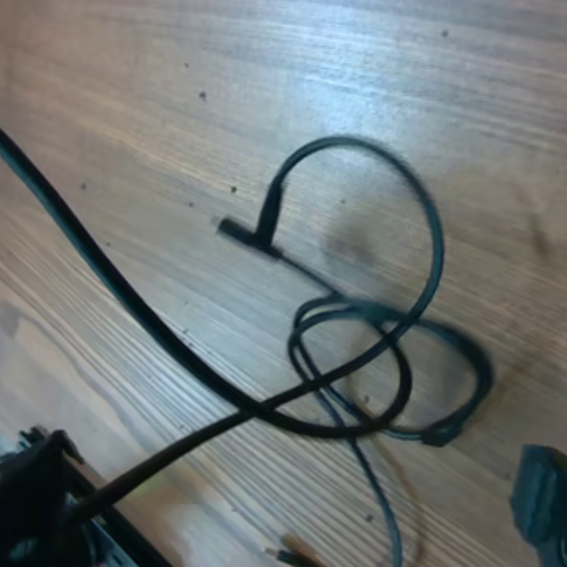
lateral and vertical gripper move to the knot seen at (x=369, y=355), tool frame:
right: 5 centimetres, down: 12 centimetres
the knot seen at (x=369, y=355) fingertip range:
25 centimetres
